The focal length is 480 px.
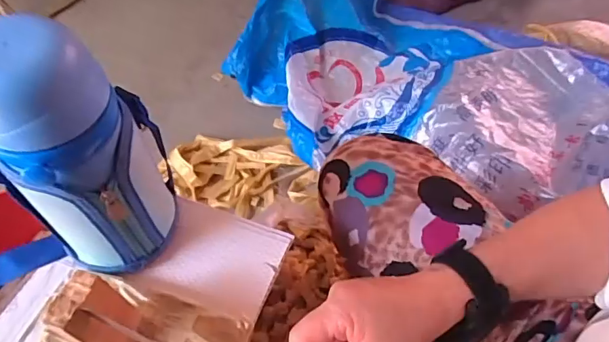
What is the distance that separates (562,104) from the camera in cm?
77.4

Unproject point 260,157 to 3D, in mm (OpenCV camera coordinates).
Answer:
(-82, -27, 897)

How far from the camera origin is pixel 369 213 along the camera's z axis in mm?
479

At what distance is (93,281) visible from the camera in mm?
307

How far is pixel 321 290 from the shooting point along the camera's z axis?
611 mm

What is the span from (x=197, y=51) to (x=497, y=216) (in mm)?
830

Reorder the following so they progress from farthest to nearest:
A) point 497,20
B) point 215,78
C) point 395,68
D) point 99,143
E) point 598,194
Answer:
1. point 497,20
2. point 215,78
3. point 395,68
4. point 598,194
5. point 99,143

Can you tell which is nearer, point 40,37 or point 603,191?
point 40,37

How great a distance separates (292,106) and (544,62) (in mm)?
445

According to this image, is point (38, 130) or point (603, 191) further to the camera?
point (603, 191)

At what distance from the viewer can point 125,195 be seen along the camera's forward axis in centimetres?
34.1

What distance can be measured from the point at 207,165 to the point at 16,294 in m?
0.517

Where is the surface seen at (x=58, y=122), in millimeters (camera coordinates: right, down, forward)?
(-141, -28, 279)

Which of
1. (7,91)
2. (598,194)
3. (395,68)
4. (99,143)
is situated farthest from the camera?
(395,68)

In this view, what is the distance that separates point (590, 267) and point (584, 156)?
35.8cm

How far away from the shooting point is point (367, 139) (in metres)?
0.509

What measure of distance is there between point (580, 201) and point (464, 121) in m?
0.398

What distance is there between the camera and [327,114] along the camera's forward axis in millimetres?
889

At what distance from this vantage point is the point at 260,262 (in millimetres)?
411

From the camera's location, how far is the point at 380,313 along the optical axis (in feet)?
1.032

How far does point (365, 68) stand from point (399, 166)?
0.555 m

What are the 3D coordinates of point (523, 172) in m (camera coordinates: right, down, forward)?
(0.320, 0.001, 0.682)

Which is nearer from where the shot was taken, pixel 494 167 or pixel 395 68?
pixel 494 167
